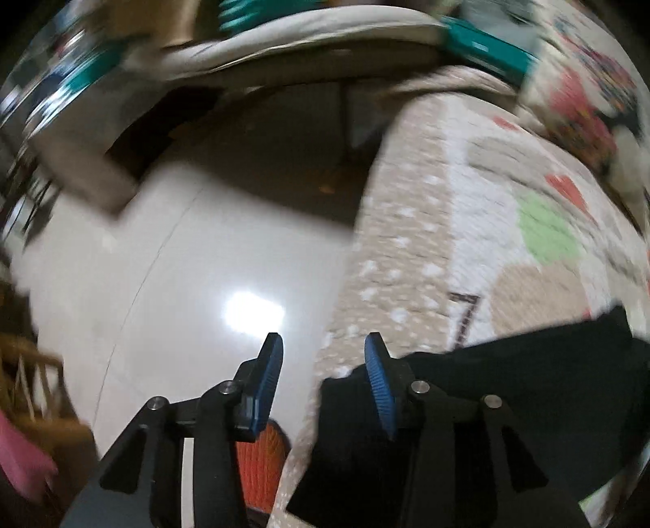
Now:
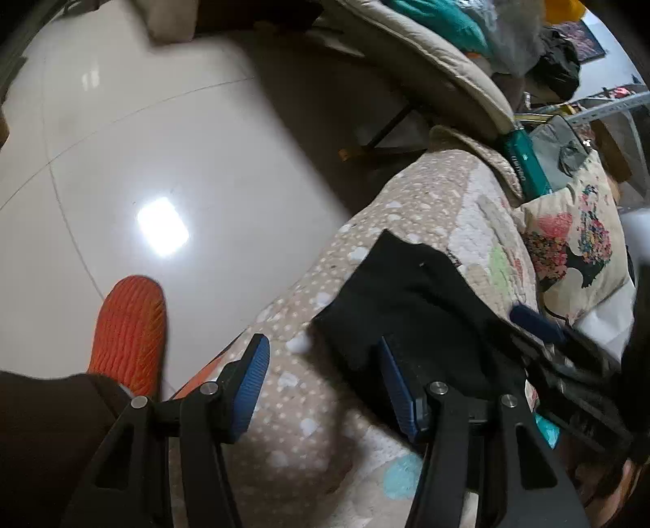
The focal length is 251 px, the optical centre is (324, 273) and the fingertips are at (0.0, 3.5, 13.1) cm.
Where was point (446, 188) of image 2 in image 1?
[417, 183]
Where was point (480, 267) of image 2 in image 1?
[516, 265]
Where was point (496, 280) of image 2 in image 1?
[550, 251]
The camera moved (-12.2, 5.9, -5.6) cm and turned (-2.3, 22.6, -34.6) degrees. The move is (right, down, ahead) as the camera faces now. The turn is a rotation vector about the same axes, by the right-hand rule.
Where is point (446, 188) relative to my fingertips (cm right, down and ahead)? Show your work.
Match in image 1: (417, 183)
Lens distortion: too large to triangulate
Depth ≈ 28.8 cm
Right of the camera ≈ 16.0 cm
Down from the camera ≈ -11.2 cm
Offset = (right, down, depth) − fingertips = (16.0, -11.2, 28.8) − (0.0, 3.5, 13.1) = (16.0, -14.7, 15.7) cm
Between the fingers? no
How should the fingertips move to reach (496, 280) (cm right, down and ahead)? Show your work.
Match in image 1: (550, 251)
Lens distortion: large, but it mostly cancels out here
Without the rotation = (550, 251) rotated by (2.3, -22.6, 34.6) degrees = (398, 326)
Disparity in x = 398 − 496 = -98 px
Pixels from centre = 398 − 324 = 74 px
Depth = (focal length × move right − pixels from centre × move ahead) ÷ disparity = (251 × (-12.2) − 74 × (-5.6)) ÷ (-98) = (-3062.2 − (-414.4)) ÷ (-98) = -2647.8 ÷ (-98) = 27.0 cm
Right of the camera ≈ 22.4 cm
Down from the camera ≈ 0.9 cm
Offset = (right, down, depth) − fingertips = (22.4, 0.9, 27.0) − (0.0, 3.5, 13.1) = (22.4, -2.6, 13.9) cm
Between the fingers? no
